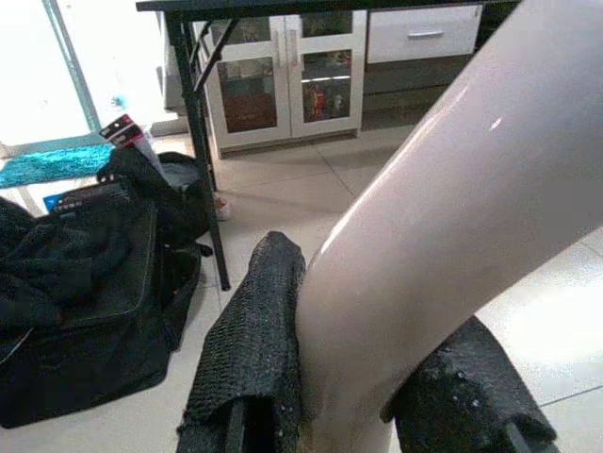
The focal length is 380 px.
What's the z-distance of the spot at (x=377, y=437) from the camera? roughly 7.6 centimeters
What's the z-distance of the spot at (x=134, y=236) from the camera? roughly 85.7 centimeters
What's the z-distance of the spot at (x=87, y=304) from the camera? roughly 68.3 centimeters
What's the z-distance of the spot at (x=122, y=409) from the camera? roughly 75.5 centimeters
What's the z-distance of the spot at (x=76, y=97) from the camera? roughly 177.7 centimeters
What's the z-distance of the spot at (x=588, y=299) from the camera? roughly 89.9 centimeters
